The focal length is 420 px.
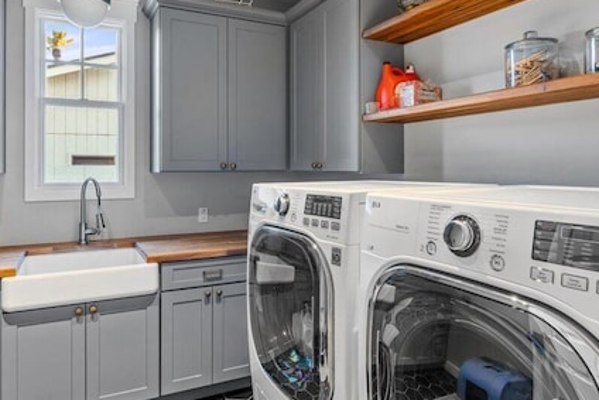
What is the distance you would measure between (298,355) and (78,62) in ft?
7.80

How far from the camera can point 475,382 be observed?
940 mm

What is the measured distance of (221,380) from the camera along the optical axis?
2.49 m

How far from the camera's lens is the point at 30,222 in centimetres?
251

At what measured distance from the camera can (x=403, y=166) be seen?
2.50m

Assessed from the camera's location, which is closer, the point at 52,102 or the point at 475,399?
the point at 475,399

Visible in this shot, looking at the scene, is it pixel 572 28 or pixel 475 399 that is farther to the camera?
pixel 572 28

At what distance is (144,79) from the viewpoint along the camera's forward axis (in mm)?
2814

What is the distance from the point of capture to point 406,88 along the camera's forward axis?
2.14 meters

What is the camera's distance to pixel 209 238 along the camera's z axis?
113 inches

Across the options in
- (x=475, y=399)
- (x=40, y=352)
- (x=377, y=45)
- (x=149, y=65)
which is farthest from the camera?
(x=149, y=65)

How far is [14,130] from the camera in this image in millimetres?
2433

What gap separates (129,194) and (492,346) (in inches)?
98.4

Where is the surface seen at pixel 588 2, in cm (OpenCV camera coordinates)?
(107, -74, 162)

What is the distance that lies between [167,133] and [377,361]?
6.65 feet

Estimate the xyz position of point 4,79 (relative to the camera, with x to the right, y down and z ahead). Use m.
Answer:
(-1.82, -0.74, 2.36)

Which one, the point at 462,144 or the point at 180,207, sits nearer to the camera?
the point at 462,144

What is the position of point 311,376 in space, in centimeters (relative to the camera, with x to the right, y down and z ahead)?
(3, 57, 141)

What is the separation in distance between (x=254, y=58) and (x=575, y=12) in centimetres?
186

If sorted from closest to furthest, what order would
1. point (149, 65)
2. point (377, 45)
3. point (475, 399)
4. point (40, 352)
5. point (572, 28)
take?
point (475, 399) → point (572, 28) → point (40, 352) → point (377, 45) → point (149, 65)

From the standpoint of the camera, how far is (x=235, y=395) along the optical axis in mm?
2610

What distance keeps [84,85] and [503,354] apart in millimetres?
2788

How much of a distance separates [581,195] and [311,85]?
1.89 metres
